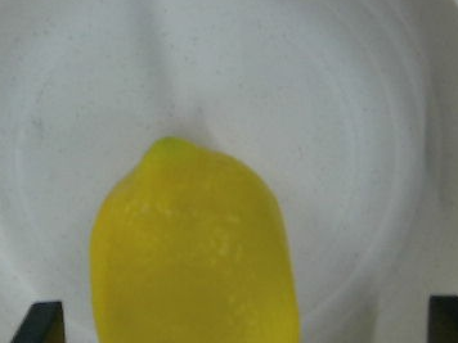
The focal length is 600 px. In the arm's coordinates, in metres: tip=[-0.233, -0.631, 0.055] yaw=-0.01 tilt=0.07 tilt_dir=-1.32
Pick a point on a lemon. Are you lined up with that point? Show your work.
Lemon: pixel (197, 308)
Spot straight below the gripper: (242, 311)
Gap right in the image ≈ -0.012 m
Gap up in the image ≈ 0.003 m
Image right, in the arm's axes = (cos(yaw), sin(yaw)) = (cos(-0.01), sin(-0.01)) = (1.000, -0.010)
Image up, in the arm's axes = (-sin(yaw), cos(yaw)) = (0.010, 1.000)
Move = gap right × image right + gap up × image up = -0.012 × (1.000, -0.010) + 0.003 × (0.010, 1.000) = (-0.012, 0.003) m
New position = tip + move = (-0.233, -0.631) + (-0.012, 0.003) = (-0.245, -0.628) m
Distance to move = √((-0.012)² + 0.003²) = 0.012 m
Lined up (within 0.02 m)? 0.012 < 0.02, so yes
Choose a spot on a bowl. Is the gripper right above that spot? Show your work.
Bowl: pixel (219, 0)
Spot straight below the gripper: (242, 311)
Gap right in the image ≈ -0.002 m
Gap up in the image ≈ 0.081 m
Image right, in the arm's axes = (cos(yaw), sin(yaw)) = (cos(-0.01), sin(-0.01)) = (1.000, -0.010)
Image up, in the arm's axes = (-sin(yaw), cos(yaw)) = (0.010, 1.000)
Move = gap right × image right + gap up × image up = -0.002 × (1.000, -0.010) + 0.081 × (0.010, 1.000) = (-0.001, 0.081) m
New position = tip + move = (-0.233, -0.631) + (-0.001, 0.081) = (-0.234, -0.550) m
Distance to move = √((-0.001)² + 0.081²) = 0.081 m
Lined up (within 0.02 m)? 0.081 ≥ 0.02, so no
